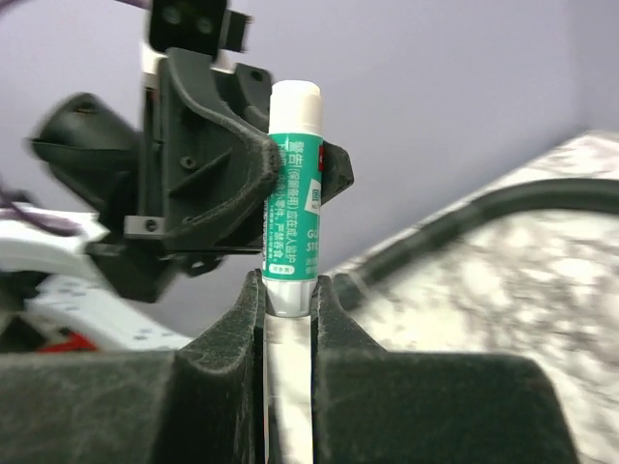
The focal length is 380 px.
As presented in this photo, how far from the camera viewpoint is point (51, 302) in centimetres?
42.2

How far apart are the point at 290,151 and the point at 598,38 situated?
77.1 centimetres

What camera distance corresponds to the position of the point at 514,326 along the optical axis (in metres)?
0.479

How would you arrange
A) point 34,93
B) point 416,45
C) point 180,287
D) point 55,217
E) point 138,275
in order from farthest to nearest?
point 180,287, point 416,45, point 34,93, point 55,217, point 138,275

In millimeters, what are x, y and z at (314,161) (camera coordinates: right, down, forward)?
(1, -23, 121)

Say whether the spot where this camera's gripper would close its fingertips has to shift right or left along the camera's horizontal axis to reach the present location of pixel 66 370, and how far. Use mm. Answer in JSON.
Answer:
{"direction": "left", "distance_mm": 16}

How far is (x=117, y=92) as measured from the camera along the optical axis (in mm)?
566

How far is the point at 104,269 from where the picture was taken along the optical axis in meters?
0.284

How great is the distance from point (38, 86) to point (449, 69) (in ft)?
2.166

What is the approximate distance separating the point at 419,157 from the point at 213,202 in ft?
2.115

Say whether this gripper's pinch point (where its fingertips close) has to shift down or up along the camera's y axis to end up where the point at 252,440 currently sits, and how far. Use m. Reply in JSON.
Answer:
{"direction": "down", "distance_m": 0.022}

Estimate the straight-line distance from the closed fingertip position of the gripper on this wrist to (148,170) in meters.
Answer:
0.097

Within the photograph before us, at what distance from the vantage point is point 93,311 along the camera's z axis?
439 millimetres

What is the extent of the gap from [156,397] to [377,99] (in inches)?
27.25

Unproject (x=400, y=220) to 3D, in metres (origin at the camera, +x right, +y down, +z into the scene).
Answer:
(0.183, -0.029, 0.788)

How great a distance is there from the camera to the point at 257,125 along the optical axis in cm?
16.7

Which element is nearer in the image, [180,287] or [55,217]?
[55,217]

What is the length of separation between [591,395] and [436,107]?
0.512 m

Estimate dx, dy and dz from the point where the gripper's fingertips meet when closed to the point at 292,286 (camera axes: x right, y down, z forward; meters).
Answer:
(-0.001, -0.003, -0.025)

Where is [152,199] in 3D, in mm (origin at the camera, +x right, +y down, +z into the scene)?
(-77, -17, 182)

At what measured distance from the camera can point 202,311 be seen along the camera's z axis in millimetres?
803

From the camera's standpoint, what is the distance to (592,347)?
16.38 inches

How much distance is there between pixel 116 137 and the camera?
9.21 inches

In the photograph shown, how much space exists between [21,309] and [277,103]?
454mm

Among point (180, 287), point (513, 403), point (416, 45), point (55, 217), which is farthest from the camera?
point (180, 287)

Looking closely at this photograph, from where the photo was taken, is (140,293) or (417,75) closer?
(140,293)
